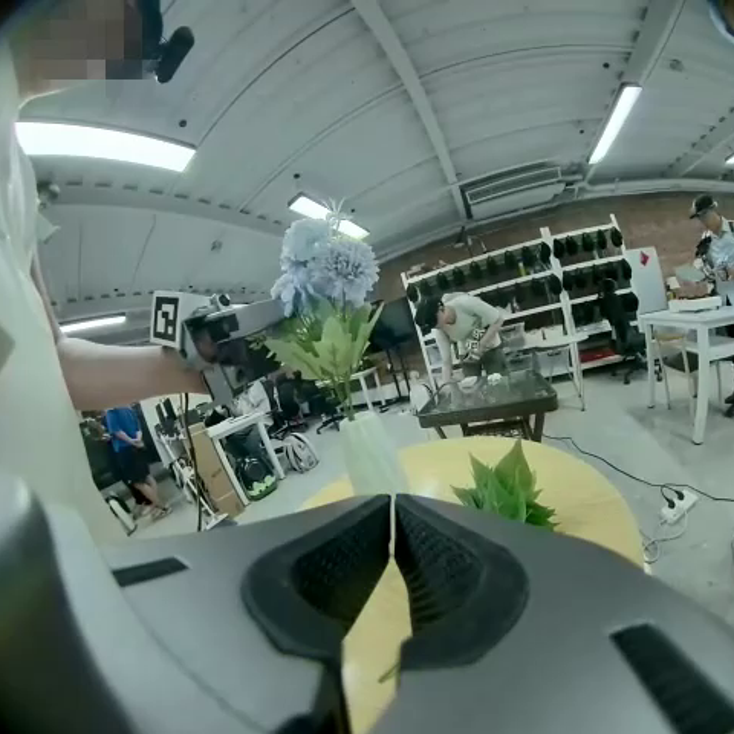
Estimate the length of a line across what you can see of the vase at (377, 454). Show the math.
True span ≈ 6.6 cm
Edge pixels: (344, 464), (397, 448)
Apparent span = √((397 - 344)² + (464 - 448)²) = 55 px
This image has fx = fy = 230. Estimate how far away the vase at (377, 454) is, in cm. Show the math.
Depth = focal length × true span / apparent span = 230 × 6.6 / 55 = 27.6 cm
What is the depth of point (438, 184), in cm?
239.1
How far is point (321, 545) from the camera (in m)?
0.07
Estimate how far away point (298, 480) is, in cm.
218.4
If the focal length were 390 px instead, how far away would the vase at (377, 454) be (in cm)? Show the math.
Depth = focal length × true span / apparent span = 390 × 6.6 / 55 = 46.8 cm
